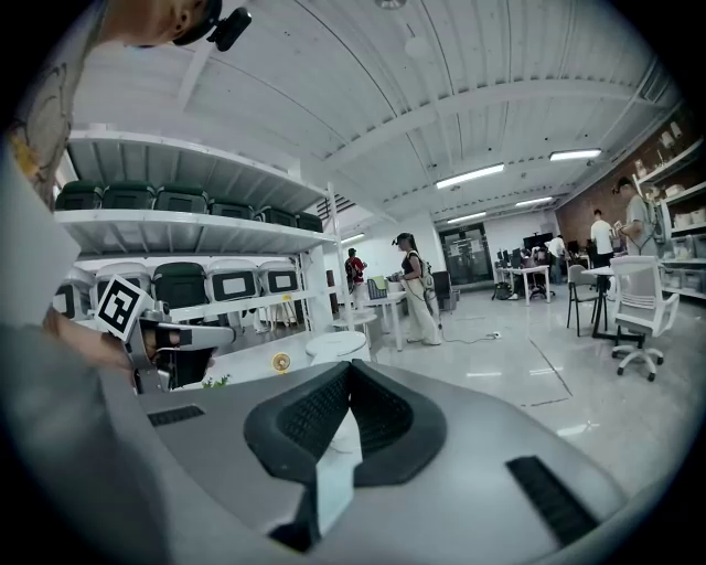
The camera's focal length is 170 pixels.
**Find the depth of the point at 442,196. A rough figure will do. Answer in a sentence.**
The range from the camera to the point at 442,196 is 3.9 metres.

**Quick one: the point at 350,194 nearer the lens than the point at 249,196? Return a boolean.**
false

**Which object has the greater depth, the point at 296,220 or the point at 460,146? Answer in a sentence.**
Between the point at 296,220 and the point at 460,146, the object deeper in the scene is the point at 460,146.

